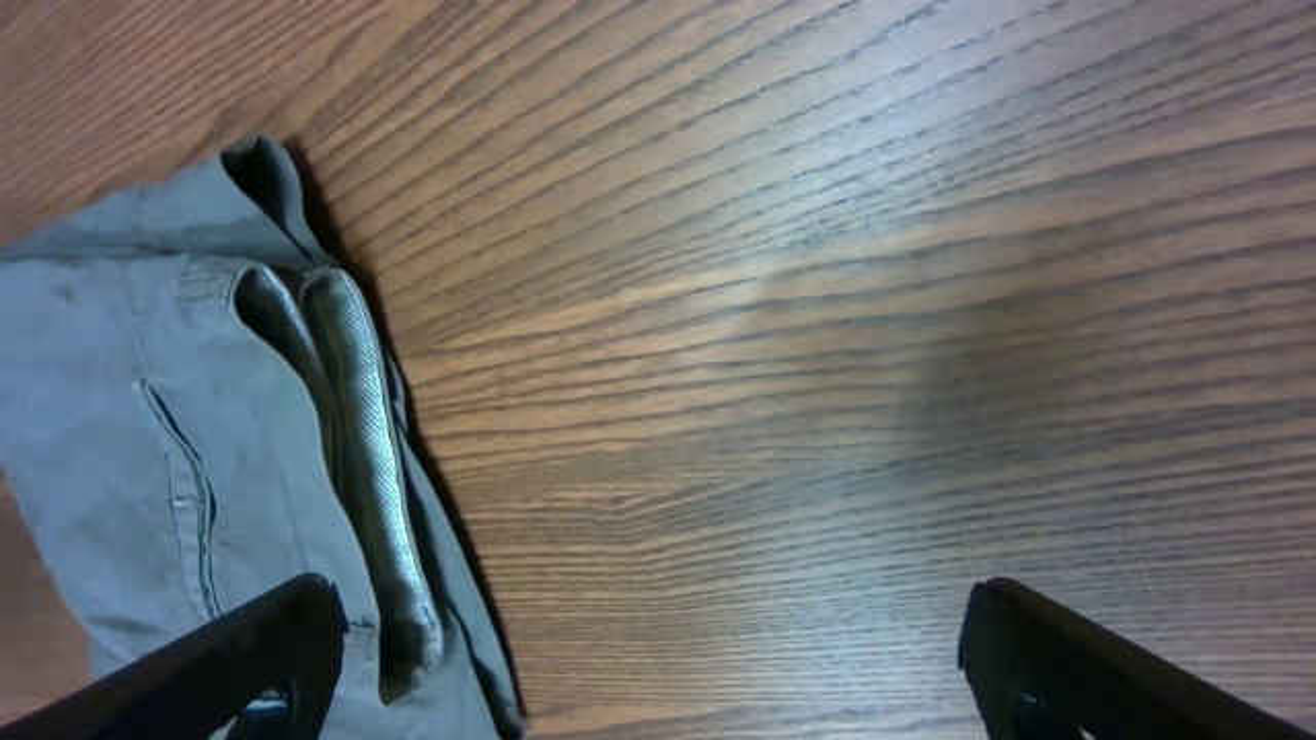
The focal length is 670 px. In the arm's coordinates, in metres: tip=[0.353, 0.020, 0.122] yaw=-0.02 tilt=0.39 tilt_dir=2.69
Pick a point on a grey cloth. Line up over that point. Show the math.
Grey cloth: at (212, 465)
Spot straight below the gripper: (799, 373)
Offset right in the picture: about -0.261 m
Offset up in the picture: about -0.067 m
Picture right, in the arm's axes = (cos(yaw), sin(yaw)) = (cos(-0.02), sin(-0.02)) = (1.000, -0.020)
Picture up, in the arm's axes = (-sin(yaw), cos(yaw)) = (0.020, 1.000)
Move = offset right * picture right + offset up * picture up = -0.261 * (1.000, -0.020) + (-0.067) * (0.020, 1.000) = (-0.262, -0.062) m
Goal = tip + move = (0.353, 0.020) + (-0.262, -0.062) = (0.091, -0.042) m
Distance to move = sqrt((-0.262)^2 + (-0.062)^2) = 0.269 m
Lined up before the move (within 0.02 m)? 0.269 >= 0.02, so no
